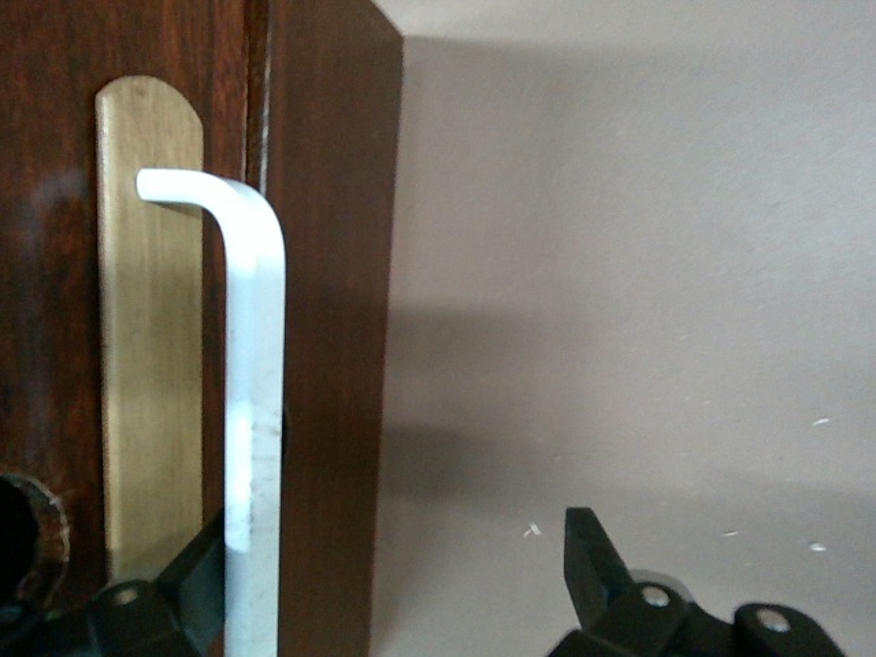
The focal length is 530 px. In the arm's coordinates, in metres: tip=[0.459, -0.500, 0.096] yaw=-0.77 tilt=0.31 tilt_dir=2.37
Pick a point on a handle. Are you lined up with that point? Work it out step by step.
Handle: at (248, 222)
Spot straight below the gripper: (488, 439)
Error right in the picture ≈ -0.016 m
Error up in the picture ≈ 0.091 m
Picture right, in the arm's axes = (cos(yaw), sin(yaw)) = (cos(-0.77), sin(-0.77)) = (0.718, -0.696)
Picture up, in the arm's axes = (-sin(yaw), cos(yaw)) = (0.696, 0.718)
Move = error right × picture right + error up × picture up = -0.016 × (0.718, -0.696) + 0.091 × (0.696, 0.718) = (0.052, 0.076) m
Target = tip + move = (0.459, -0.500) + (0.052, 0.076) = (0.511, -0.424) m
Distance to move = √(0.052² + 0.076²) = 0.092 m
Lined up (within 0.02 m)? 0.092 ≥ 0.02, so no
